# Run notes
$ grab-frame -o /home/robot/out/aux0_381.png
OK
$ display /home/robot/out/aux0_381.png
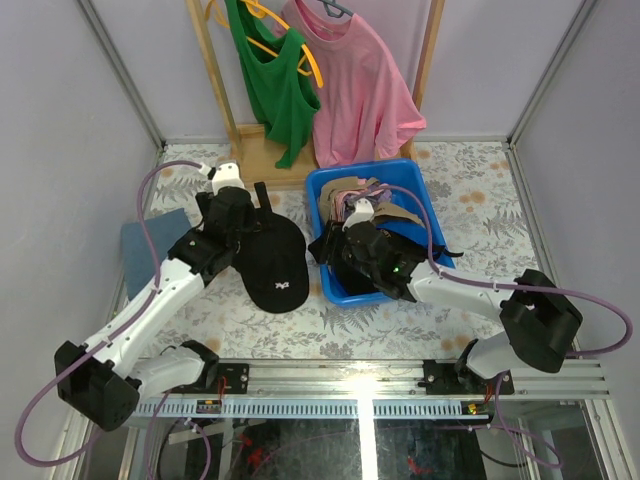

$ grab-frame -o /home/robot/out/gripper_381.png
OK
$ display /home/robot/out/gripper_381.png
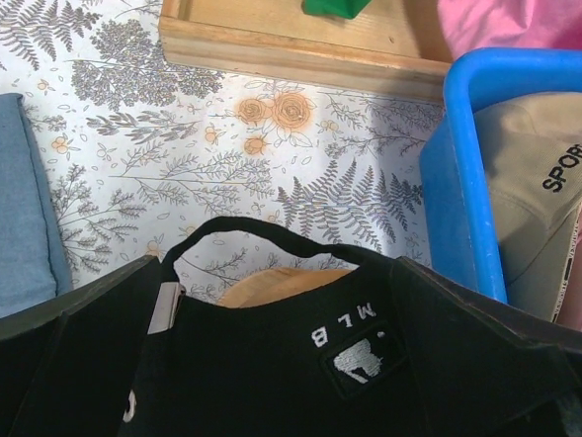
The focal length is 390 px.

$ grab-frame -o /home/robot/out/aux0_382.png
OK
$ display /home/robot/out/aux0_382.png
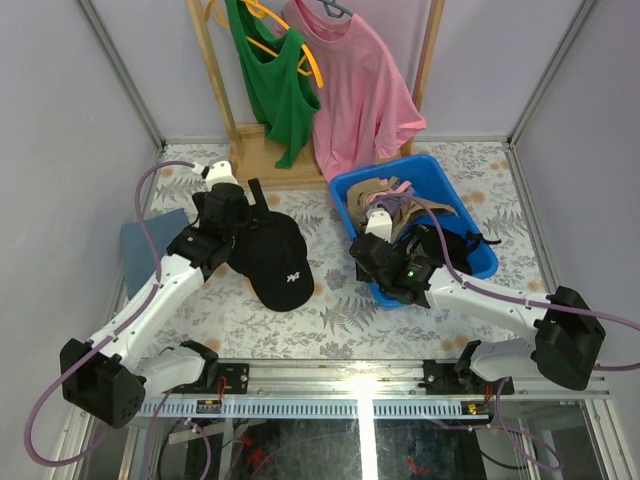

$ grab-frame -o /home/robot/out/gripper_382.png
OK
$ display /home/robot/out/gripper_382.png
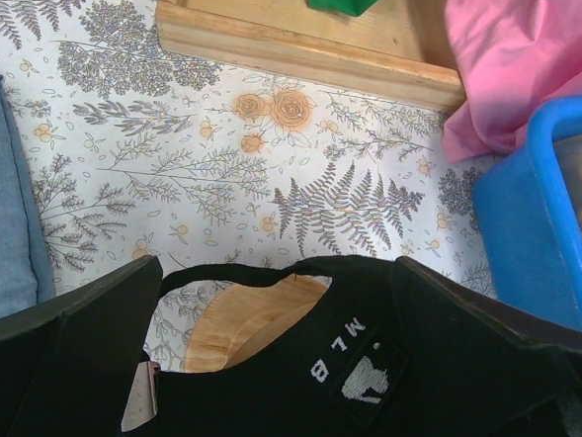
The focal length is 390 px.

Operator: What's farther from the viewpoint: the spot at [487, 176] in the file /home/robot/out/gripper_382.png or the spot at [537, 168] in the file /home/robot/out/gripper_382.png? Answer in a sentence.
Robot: Of the spot at [487, 176] in the file /home/robot/out/gripper_382.png and the spot at [537, 168] in the file /home/robot/out/gripper_382.png, the more distant from the viewpoint is the spot at [487, 176] in the file /home/robot/out/gripper_382.png.
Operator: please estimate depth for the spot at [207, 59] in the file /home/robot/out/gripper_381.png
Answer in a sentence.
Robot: The distance between the camera and the spot at [207, 59] in the file /home/robot/out/gripper_381.png comes out to 0.384 metres.
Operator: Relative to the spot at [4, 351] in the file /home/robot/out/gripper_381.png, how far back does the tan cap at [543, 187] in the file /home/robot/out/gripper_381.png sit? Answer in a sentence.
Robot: Relative to the camera, the tan cap at [543, 187] in the file /home/robot/out/gripper_381.png is deeper than the spot at [4, 351] in the file /home/robot/out/gripper_381.png by 0.193 metres.
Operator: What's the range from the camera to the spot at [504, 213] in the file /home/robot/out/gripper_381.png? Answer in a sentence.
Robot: Relative to the camera, the spot at [504, 213] in the file /home/robot/out/gripper_381.png sits at a depth of 0.282 metres.
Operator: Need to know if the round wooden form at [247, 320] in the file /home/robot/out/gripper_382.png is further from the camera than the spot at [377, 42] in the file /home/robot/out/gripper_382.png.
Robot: Nope.
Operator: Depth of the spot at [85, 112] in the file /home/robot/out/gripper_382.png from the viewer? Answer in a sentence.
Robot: The spot at [85, 112] in the file /home/robot/out/gripper_382.png is at a depth of 0.347 metres.
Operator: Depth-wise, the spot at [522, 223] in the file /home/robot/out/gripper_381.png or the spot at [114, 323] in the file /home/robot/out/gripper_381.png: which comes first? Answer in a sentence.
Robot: Of the spot at [522, 223] in the file /home/robot/out/gripper_381.png and the spot at [114, 323] in the file /home/robot/out/gripper_381.png, the camera is closer to the spot at [114, 323] in the file /home/robot/out/gripper_381.png.
